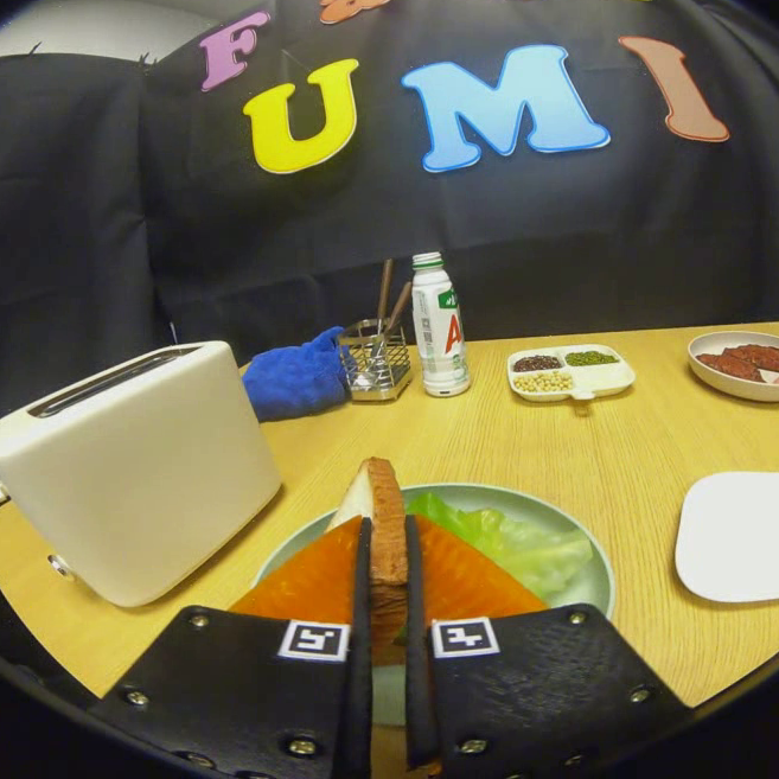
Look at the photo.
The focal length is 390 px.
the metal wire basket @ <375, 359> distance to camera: 54.2 cm.
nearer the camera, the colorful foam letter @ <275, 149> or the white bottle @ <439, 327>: The white bottle.
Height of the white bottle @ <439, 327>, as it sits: 20.7 cm.
